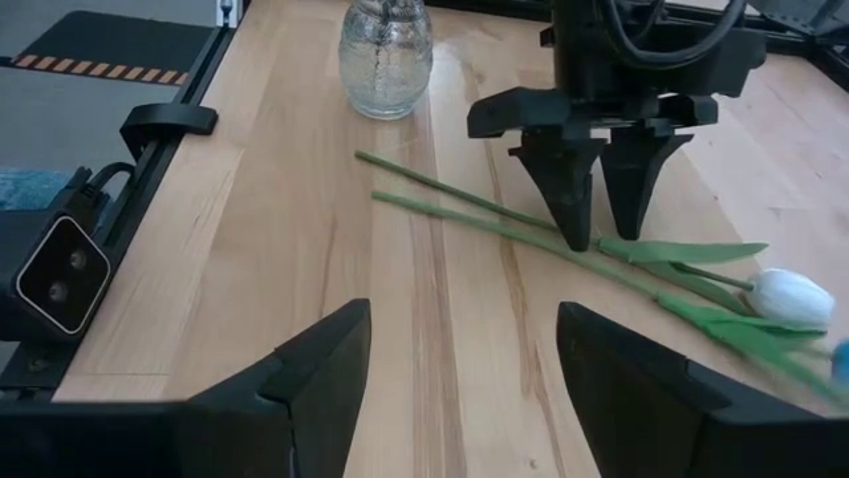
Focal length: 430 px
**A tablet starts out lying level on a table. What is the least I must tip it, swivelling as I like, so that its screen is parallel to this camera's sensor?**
Approx. 40 degrees.

